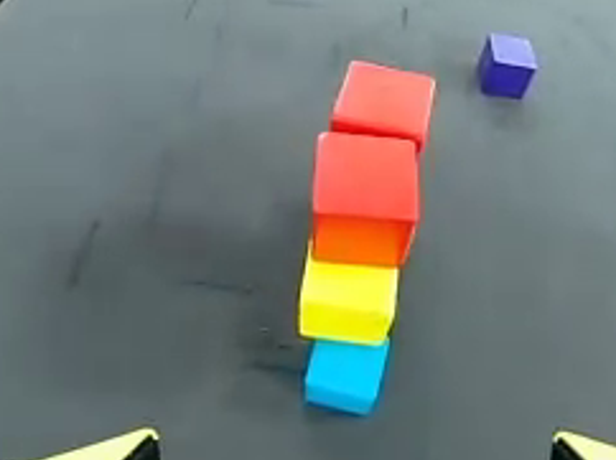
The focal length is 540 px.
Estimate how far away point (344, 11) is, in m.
0.381
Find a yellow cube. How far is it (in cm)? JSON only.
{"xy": [347, 298], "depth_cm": 17.1}
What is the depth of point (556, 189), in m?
0.319
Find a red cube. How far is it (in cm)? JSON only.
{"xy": [383, 100], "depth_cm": 17.4}
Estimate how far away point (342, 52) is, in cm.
35.7
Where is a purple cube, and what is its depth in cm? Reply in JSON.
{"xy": [507, 69], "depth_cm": 33.1}
